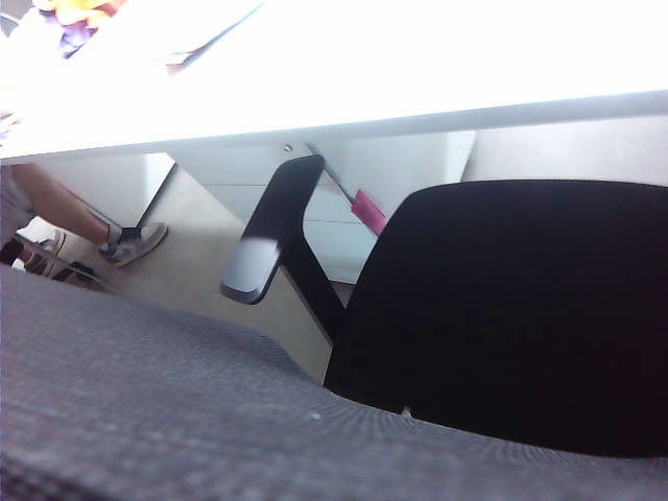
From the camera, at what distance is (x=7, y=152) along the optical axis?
3.361 ft

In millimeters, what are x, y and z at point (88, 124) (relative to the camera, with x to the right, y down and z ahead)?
(-445, -220, 844)

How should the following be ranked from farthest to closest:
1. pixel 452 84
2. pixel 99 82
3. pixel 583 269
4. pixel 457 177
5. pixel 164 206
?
1. pixel 164 206
2. pixel 457 177
3. pixel 99 82
4. pixel 583 269
5. pixel 452 84

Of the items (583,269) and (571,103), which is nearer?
(571,103)

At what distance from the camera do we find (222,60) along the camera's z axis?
69.6 centimetres

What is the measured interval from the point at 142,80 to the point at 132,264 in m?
1.408

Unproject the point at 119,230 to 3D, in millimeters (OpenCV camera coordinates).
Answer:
(-976, -84, 2110)

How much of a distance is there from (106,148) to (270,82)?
330 millimetres

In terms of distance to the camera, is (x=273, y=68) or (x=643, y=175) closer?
(x=273, y=68)

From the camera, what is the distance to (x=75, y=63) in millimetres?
1163

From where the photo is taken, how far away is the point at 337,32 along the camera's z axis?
56.7 cm

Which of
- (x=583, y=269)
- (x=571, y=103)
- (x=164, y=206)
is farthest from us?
(x=164, y=206)

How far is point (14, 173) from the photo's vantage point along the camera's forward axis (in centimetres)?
164.8

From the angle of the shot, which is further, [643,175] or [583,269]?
[643,175]

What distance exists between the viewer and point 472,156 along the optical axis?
56.99 inches

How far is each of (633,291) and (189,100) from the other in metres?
0.594

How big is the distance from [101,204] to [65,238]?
74.7 centimetres

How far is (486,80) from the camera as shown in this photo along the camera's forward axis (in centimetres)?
39.1

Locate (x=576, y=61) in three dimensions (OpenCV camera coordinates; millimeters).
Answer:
(176, -140, 355)

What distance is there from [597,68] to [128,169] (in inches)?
84.55

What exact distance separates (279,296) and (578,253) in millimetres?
1109

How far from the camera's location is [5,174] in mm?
1635

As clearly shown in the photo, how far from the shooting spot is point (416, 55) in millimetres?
460
